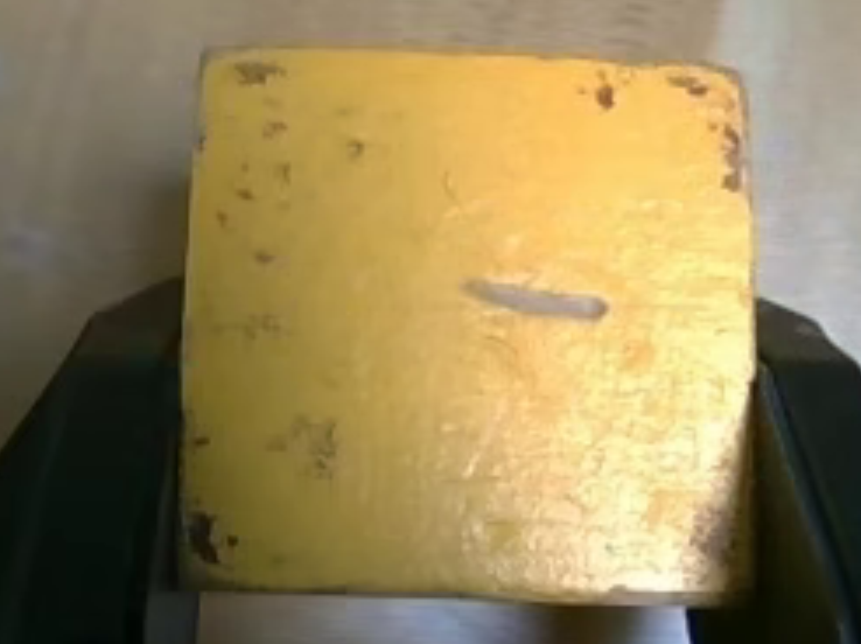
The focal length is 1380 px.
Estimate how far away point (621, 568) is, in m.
0.092
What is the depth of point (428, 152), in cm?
9.8
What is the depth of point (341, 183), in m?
0.097
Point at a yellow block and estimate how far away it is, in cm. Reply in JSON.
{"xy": [467, 288], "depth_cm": 9.6}
